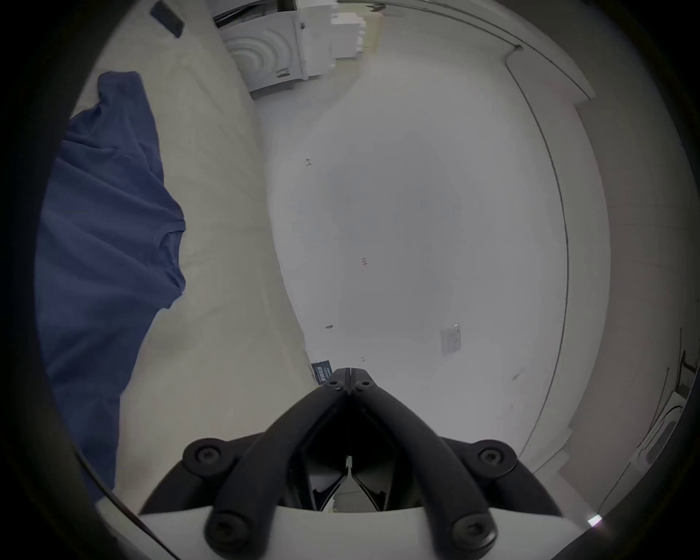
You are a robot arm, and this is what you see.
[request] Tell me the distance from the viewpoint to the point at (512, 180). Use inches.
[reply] 46.8 inches
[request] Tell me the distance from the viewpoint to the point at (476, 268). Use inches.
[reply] 49.3 inches
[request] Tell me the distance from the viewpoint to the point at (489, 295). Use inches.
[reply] 51.0 inches
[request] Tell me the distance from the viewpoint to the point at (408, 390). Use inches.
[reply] 53.0 inches
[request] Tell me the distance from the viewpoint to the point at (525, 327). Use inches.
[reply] 54.9 inches
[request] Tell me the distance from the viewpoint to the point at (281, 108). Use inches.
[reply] 38.7 inches
